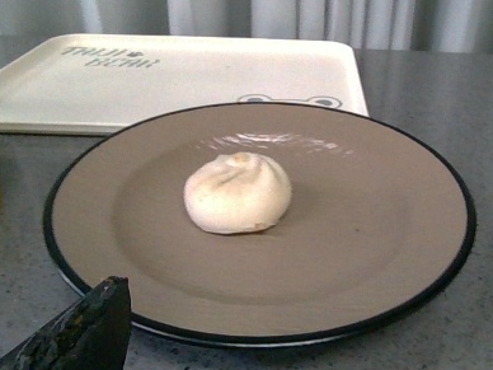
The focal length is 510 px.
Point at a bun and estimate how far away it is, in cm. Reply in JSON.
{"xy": [239, 192], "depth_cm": 26.1}
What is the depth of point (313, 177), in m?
0.332
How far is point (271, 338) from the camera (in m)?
0.184
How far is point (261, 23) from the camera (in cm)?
67.4
